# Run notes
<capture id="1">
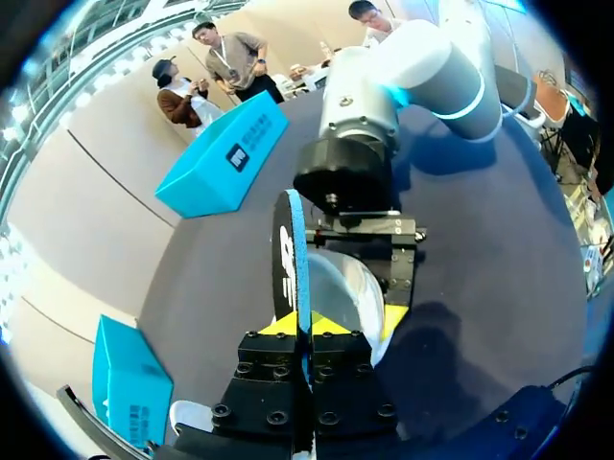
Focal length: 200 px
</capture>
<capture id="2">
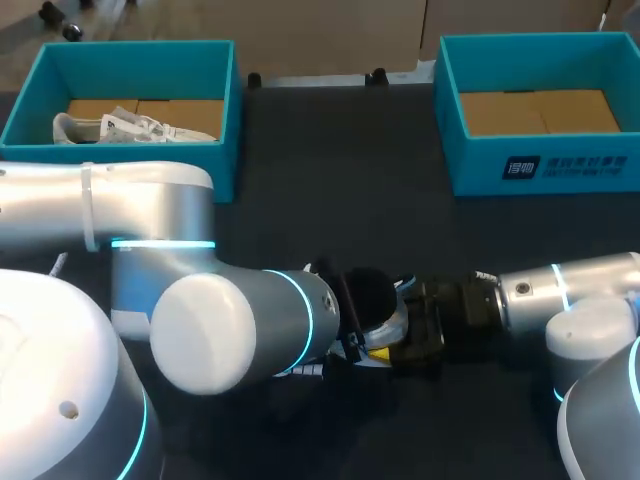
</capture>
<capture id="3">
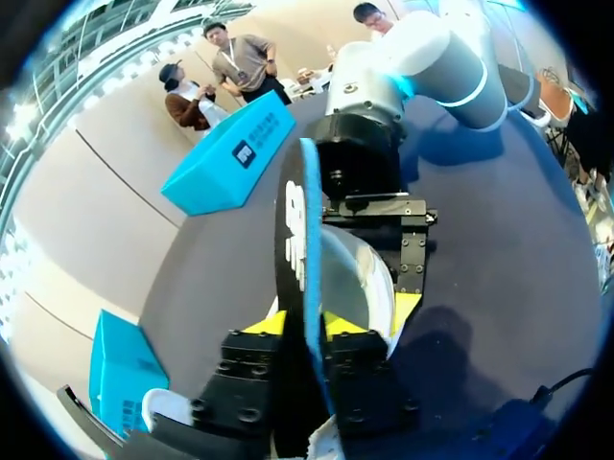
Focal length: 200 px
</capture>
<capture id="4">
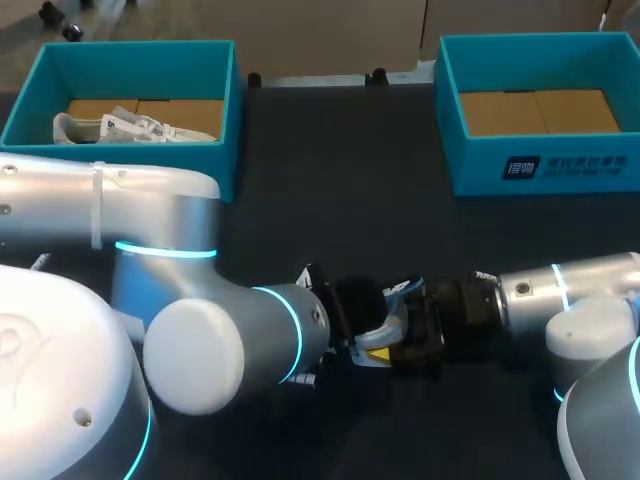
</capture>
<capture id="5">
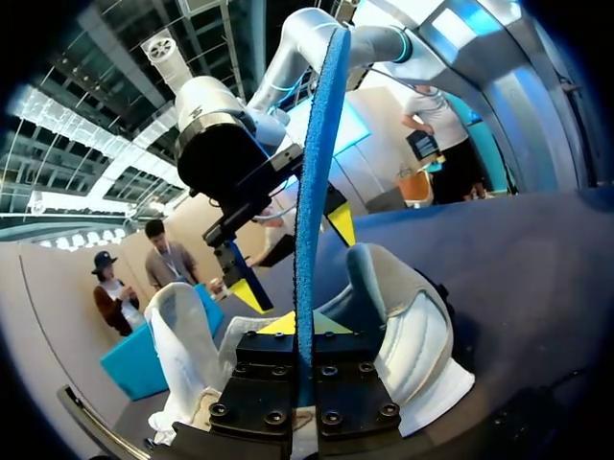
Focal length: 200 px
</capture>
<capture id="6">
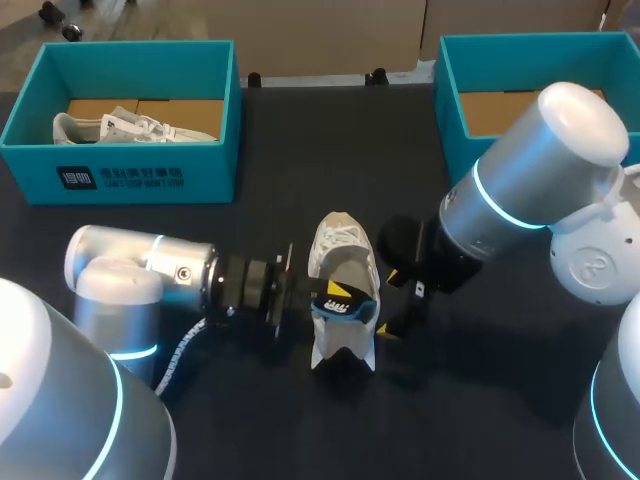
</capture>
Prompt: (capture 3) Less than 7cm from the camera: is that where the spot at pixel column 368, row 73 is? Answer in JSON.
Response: {"answer": false}

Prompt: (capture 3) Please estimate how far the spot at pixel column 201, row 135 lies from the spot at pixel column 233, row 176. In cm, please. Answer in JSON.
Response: {"answer_cm": 158.3}

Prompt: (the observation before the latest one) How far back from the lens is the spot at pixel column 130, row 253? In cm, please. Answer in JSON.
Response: {"answer_cm": 176.5}

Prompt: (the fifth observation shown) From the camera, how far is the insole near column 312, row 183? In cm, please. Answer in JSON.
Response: {"answer_cm": 6.7}

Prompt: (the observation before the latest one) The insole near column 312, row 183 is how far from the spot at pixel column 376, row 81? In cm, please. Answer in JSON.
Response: {"answer_cm": 370.9}

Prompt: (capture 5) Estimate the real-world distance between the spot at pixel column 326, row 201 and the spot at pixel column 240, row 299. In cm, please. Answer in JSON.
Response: {"answer_cm": 68.0}

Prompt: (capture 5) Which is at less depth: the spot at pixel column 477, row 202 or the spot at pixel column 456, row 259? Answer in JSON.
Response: {"answer": "spot at pixel column 456, row 259"}

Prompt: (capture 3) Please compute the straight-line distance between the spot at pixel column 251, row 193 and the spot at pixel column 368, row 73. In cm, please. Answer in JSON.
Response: {"answer_cm": 35.3}

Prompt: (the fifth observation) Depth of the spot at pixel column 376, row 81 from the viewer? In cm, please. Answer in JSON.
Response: {"answer_cm": 251.2}

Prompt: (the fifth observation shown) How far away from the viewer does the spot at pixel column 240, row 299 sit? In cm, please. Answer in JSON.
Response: {"answer_cm": 72.0}

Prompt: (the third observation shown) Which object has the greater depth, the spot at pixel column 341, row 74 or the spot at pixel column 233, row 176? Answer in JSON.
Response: {"answer": "spot at pixel column 233, row 176"}

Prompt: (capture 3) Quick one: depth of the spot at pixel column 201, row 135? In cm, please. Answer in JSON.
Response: {"answer_cm": 153.0}

